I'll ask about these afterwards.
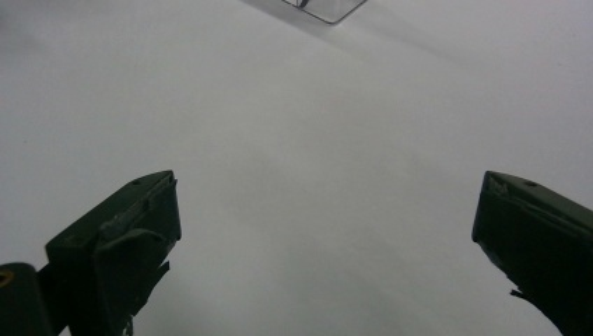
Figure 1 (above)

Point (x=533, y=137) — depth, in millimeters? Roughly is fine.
204

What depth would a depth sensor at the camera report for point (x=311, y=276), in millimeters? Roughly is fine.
171

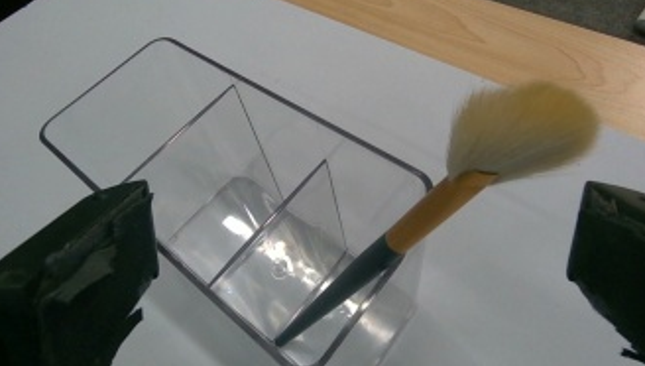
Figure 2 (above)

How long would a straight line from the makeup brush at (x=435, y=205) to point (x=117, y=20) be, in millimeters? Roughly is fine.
363

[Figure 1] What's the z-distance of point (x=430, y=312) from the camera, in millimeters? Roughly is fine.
158

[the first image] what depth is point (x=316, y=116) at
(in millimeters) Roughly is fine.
223

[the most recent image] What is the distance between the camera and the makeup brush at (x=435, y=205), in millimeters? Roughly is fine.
95

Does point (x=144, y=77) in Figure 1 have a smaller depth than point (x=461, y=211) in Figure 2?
Nope.

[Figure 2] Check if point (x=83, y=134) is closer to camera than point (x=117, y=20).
Yep.

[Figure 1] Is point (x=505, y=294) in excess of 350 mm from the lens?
Nope.

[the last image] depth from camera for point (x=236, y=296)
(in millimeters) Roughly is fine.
210

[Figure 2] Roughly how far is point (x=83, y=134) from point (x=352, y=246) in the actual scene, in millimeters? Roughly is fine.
125

